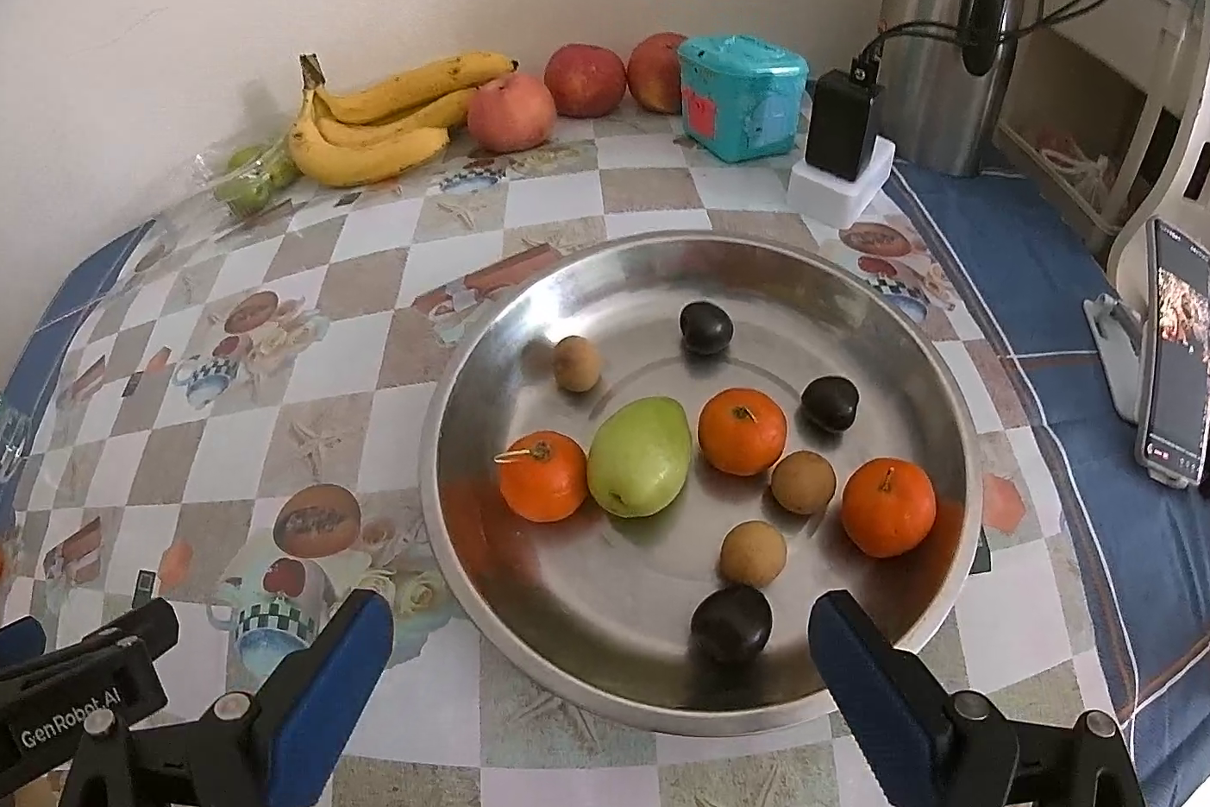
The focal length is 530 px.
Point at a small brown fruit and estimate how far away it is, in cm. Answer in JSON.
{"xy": [755, 549], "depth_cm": 18.8}
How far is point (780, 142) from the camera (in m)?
0.34
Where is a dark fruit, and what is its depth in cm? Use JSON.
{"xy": [730, 627], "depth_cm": 17.3}
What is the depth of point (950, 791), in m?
0.05
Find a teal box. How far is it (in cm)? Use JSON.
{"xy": [740, 85], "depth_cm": 29.4}
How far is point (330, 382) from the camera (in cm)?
27.8
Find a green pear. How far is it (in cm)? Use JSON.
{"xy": [640, 451], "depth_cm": 19.6}
